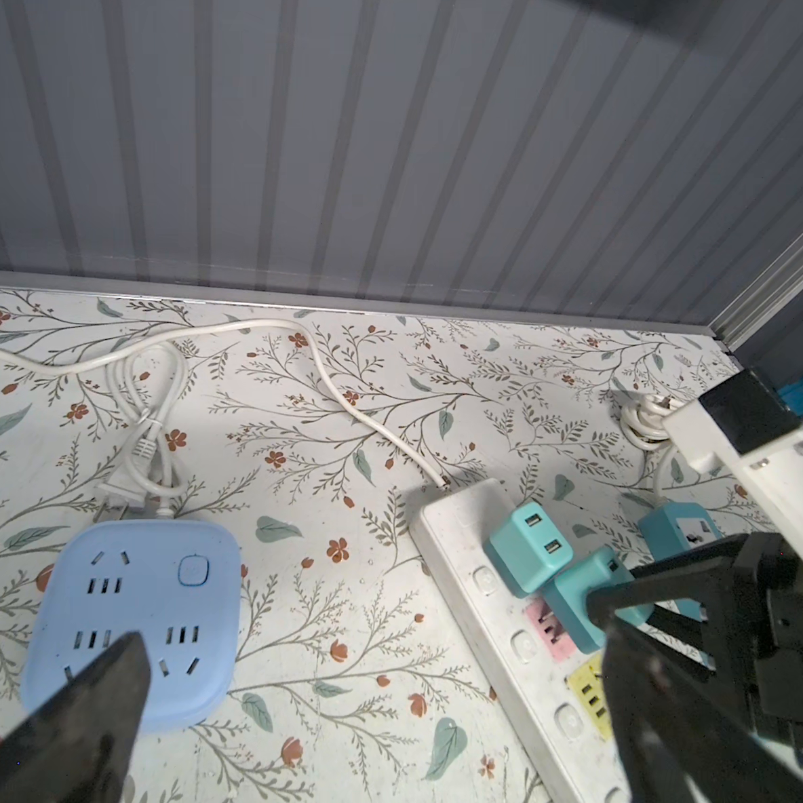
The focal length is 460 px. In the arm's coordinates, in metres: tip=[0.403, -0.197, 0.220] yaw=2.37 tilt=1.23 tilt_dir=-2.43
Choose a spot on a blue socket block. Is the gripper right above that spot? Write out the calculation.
Blue socket block: at (525, 546)
Spot straight below the gripper: (271, 779)
Gap right in the picture ~ 0.133 m
Gap up in the picture ~ 0.103 m
Picture right, in the arm's axes = (cos(yaw), sin(yaw)) = (cos(2.37), sin(2.37)) = (-0.717, 0.697)
Picture up, in the arm's axes = (-sin(yaw), cos(yaw)) = (-0.697, -0.717)
Move = gap right * picture right + gap up * picture up = 0.133 * (-0.717, 0.697) + 0.103 * (-0.697, -0.717) = (-0.167, 0.019) m
Goal = tip + move = (0.403, -0.197) + (-0.167, 0.019) = (0.236, -0.178) m
Distance to move = sqrt((-0.167)**2 + 0.019**2) = 0.168 m
Lined up (within 0.02 m)? 0.168 >= 0.02, so no
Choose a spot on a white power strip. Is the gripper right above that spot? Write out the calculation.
White power strip: at (574, 759)
Spot straight below the gripper: (271, 779)
Gap right in the picture ~ 0.163 m
Gap up in the picture ~ 0.008 m
Picture right, in the arm's axes = (cos(yaw), sin(yaw)) = (cos(2.37), sin(2.37)) = (-0.717, 0.697)
Picture up, in the arm's axes = (-sin(yaw), cos(yaw)) = (-0.697, -0.717)
Move = gap right * picture right + gap up * picture up = 0.163 * (-0.717, 0.697) + 0.008 * (-0.697, -0.717) = (-0.122, 0.108) m
Goal = tip + move = (0.403, -0.197) + (-0.122, 0.108) = (0.281, -0.089) m
Distance to move = sqrt((-0.122)**2 + 0.108**2) = 0.163 m
Lined up (within 0.02 m)? 0.163 >= 0.02, so no
